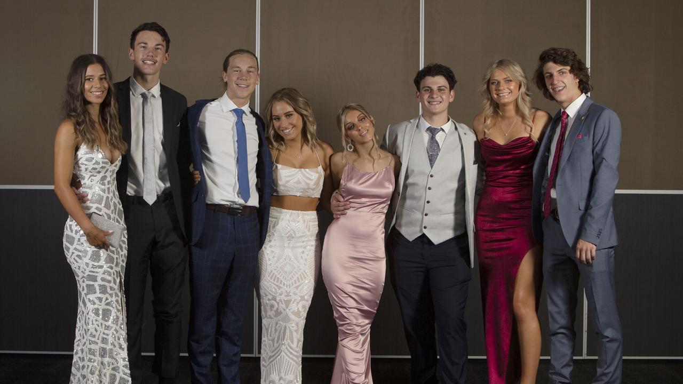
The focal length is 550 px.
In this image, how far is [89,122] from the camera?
2598 mm

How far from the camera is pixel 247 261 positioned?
298cm

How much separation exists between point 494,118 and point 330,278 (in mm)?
1302

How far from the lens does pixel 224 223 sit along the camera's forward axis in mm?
2906

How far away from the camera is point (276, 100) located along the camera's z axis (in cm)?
308

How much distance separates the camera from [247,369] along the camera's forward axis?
3.95 m

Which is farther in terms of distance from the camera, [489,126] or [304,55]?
[304,55]

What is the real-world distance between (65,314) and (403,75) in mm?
3167

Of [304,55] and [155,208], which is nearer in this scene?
[155,208]

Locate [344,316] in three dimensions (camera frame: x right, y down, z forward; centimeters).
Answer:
(2, 69, 302)

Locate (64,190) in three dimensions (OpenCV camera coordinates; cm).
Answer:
(-127, -1, 252)

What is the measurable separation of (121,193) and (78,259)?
402 millimetres

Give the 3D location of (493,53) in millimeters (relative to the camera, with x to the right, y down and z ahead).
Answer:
(1157, -1059, 4172)

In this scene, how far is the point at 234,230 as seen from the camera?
115 inches

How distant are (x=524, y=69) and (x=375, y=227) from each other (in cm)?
200

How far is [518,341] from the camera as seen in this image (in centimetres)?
317

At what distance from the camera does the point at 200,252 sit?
2914 millimetres

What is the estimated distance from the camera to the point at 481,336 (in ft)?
14.0

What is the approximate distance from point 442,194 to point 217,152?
1.23 meters

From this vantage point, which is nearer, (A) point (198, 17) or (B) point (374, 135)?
(B) point (374, 135)

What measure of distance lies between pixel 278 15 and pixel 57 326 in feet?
9.56
